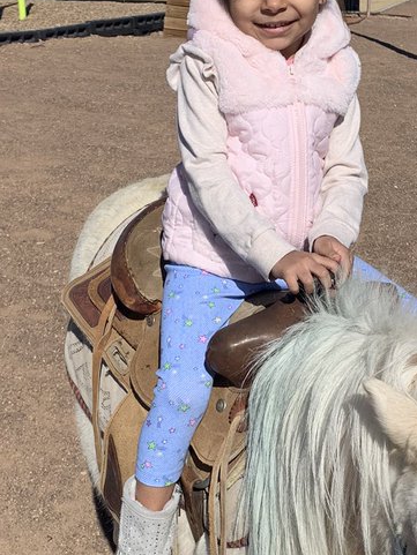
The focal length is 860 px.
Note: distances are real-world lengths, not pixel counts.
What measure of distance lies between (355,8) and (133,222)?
2170 centimetres

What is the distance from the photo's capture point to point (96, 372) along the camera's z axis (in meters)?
2.84

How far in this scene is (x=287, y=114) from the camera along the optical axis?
7.71 ft

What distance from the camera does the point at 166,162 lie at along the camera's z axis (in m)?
8.77

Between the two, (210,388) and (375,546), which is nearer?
(375,546)

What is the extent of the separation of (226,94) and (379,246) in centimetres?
449

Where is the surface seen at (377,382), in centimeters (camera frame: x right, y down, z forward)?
(29, 18, 145)

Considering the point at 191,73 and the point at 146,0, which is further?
the point at 146,0

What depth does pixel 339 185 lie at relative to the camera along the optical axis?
2.48 meters

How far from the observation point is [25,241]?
6757 millimetres

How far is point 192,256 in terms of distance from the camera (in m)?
2.40

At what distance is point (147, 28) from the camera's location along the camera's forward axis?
18.6 meters

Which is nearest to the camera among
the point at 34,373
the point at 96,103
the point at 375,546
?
the point at 375,546

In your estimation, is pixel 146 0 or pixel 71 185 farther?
pixel 146 0

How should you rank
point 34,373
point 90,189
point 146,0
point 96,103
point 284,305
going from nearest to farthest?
point 284,305, point 34,373, point 90,189, point 96,103, point 146,0

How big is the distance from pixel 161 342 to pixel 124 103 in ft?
31.4

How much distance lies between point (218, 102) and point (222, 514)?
108 centimetres

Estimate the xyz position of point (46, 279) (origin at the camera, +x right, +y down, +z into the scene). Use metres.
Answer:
(-1.12, 0.02, 6.08)

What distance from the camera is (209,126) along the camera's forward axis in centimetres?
232

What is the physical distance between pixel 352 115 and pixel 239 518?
124 cm

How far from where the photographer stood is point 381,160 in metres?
9.11

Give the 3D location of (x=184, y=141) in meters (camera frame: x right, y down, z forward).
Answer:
(-0.06, -0.37, 2.38)

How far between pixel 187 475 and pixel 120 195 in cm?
160
